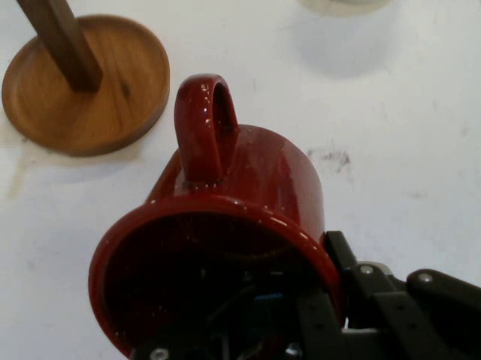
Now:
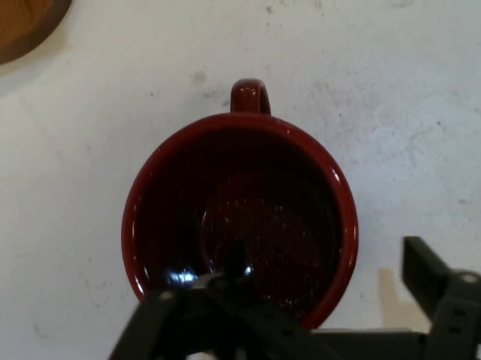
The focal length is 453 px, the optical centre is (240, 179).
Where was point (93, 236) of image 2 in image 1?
hidden
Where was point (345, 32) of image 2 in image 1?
[369, 203]
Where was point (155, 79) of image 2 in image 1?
hidden
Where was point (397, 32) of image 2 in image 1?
[410, 214]
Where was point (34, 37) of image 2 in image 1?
[116, 144]
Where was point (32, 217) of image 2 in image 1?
[66, 296]
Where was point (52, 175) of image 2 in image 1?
hidden
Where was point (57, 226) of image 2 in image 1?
[87, 309]
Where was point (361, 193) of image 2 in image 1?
hidden
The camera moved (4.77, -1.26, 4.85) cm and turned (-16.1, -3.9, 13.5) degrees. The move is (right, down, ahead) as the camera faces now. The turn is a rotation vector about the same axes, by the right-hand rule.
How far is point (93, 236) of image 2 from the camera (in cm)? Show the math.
Match in image 1: hidden, so can't triangulate
Depth by eye ≈ 29.4 cm
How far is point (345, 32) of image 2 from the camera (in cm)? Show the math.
Match in image 1: (369, 203)
Lens distortion: small
With the camera's turn undone = (369, 203) rotated by (16.1, 3.9, -13.5) degrees = (395, 37)
Parallax in x = 395 − 345 = 50 px
Pixels from centre = 395 − 240 = 155 px
Depth = (focal length × move right − pixels from centre × move ahead) / parallax = (453 × 4.77 − 155 × 4.85) / 50 = (2160.81 − 751.75) / 50 = 1409.06 / 50 = 28.2 cm
